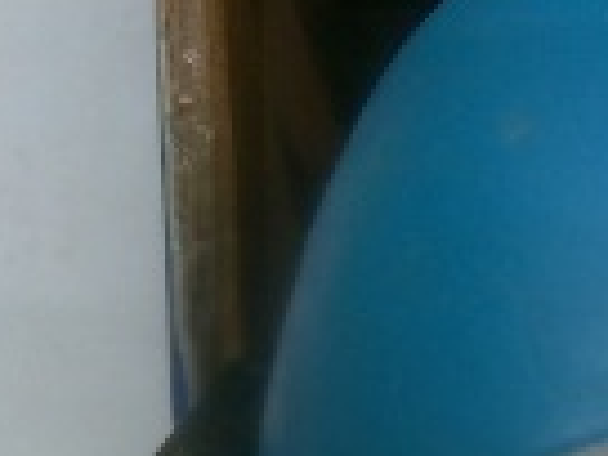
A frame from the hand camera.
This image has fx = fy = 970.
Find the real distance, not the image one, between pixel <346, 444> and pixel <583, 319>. Just about 0.8in.
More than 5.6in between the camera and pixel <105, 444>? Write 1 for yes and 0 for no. 1
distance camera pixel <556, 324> Its depth is about 2.6in.
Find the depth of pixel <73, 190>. Maybe 10.7in.
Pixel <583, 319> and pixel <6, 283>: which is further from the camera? That would be pixel <6, 283>.
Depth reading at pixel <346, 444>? Somewhere near 2.8in.
